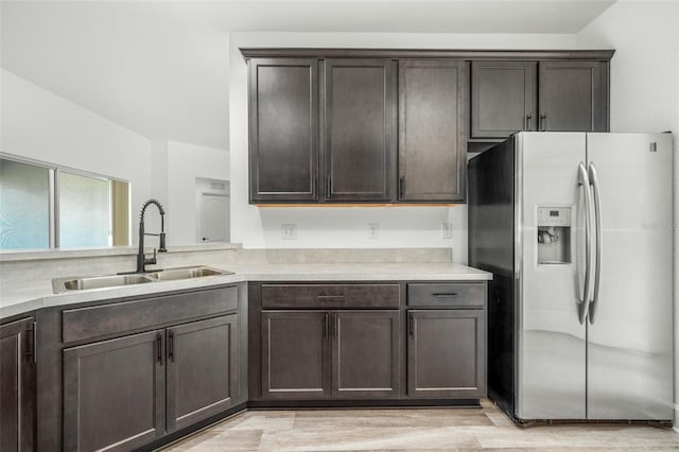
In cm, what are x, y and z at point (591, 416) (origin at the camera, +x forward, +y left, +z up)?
(209, -146, -110)

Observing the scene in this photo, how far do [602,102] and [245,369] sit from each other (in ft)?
9.92

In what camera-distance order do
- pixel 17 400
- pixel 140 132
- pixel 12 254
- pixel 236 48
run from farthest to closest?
pixel 140 132 > pixel 236 48 > pixel 12 254 > pixel 17 400

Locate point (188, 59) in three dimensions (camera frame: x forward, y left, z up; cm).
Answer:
(307, 128, 141)

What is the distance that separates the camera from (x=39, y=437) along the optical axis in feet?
4.98

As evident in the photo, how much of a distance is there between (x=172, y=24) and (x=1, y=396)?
2.55 metres

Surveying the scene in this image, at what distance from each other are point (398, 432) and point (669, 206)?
2029mm

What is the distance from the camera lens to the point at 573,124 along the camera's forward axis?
2543 millimetres

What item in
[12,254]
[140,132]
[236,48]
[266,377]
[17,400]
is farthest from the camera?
[140,132]

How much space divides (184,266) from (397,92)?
193cm

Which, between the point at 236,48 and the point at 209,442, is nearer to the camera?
the point at 209,442

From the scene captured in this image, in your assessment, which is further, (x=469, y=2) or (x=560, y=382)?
(x=469, y=2)

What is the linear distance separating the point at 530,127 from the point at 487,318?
53.6 inches

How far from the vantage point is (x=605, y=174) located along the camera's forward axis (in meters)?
2.07

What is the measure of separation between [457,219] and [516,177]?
855 millimetres

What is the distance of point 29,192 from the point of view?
324cm

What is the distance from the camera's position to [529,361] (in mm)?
2098

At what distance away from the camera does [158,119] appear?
3.72 metres

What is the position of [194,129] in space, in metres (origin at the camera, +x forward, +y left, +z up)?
(3.36, 1.34, 0.89)

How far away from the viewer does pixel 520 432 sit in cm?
209

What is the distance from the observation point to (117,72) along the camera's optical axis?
3338mm

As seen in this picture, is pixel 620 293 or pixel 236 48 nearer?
pixel 620 293

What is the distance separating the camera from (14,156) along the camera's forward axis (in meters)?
3.06
